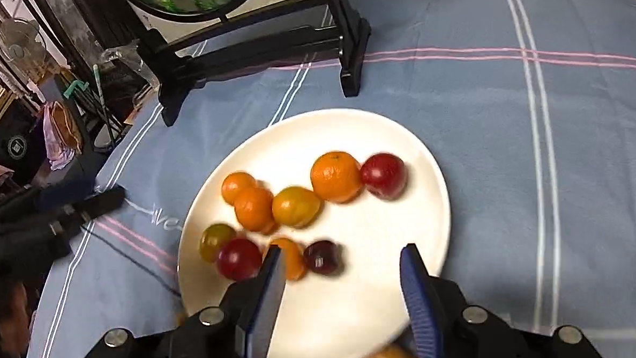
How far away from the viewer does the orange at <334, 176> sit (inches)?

~11.0 in

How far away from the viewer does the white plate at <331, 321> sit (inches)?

~9.4 in

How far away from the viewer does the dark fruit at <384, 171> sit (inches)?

~10.5 in

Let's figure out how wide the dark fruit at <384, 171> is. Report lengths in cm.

~3.8 cm

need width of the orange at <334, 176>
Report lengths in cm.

~4.3 cm

